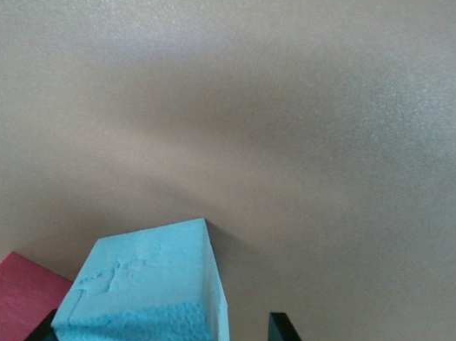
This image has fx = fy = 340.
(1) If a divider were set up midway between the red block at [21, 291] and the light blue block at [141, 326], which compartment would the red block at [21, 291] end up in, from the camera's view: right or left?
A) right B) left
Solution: B
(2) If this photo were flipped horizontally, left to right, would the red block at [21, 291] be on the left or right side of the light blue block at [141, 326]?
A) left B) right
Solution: B
